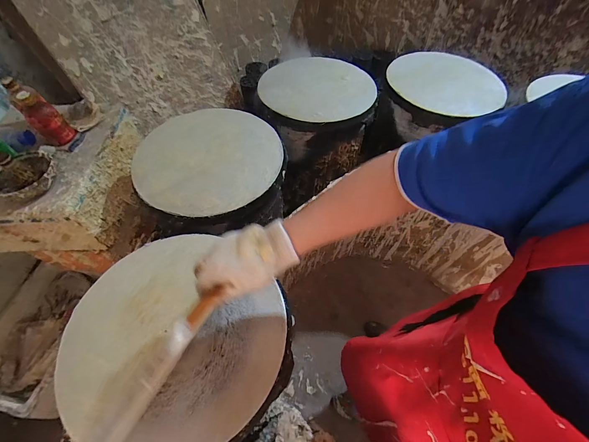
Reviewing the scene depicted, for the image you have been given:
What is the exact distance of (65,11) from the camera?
41.72 inches

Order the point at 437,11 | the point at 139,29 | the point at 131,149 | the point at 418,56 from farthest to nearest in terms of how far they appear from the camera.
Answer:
the point at 437,11 > the point at 139,29 > the point at 418,56 > the point at 131,149

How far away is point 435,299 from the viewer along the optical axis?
1383 mm

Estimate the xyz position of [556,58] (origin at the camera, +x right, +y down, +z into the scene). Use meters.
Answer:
(1.106, -0.683, 1.185)

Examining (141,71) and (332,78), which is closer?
(332,78)

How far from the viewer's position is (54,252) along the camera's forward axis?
855mm

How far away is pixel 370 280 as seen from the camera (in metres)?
1.454

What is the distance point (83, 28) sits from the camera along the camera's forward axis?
1.097m

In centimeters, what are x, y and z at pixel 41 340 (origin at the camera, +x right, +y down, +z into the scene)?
(-102.6, 48.5, 114.0)

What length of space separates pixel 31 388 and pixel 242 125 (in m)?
1.239

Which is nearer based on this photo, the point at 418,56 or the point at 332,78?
the point at 332,78

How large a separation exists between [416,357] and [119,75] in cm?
145.8

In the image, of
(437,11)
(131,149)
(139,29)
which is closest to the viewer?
(131,149)

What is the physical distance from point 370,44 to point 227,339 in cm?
184.9

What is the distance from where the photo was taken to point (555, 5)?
1122 mm

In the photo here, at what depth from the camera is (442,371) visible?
39.9cm

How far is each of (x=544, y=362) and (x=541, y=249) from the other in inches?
3.64

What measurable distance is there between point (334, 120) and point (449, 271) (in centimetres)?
96.9

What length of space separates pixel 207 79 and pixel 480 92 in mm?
1159

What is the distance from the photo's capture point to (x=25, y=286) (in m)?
1.224

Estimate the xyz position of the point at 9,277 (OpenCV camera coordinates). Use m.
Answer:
(-1.186, 0.234, 1.171)

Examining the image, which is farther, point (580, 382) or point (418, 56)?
point (418, 56)

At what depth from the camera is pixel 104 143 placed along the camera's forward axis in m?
0.812
